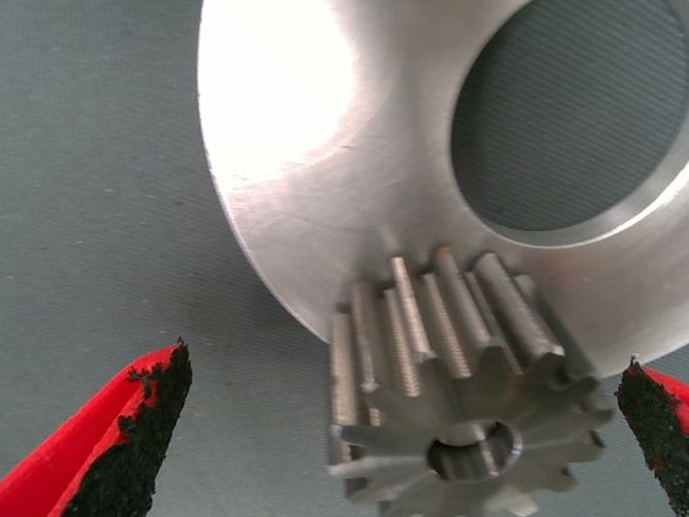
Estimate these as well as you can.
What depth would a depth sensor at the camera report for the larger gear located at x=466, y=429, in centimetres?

The camera is 8.4 cm from the larger gear located at x=466, y=429.

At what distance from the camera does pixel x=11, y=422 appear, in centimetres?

Close to 12.8 cm.

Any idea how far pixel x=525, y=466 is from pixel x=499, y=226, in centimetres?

4.8 cm or so.

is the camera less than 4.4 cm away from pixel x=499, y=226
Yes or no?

No

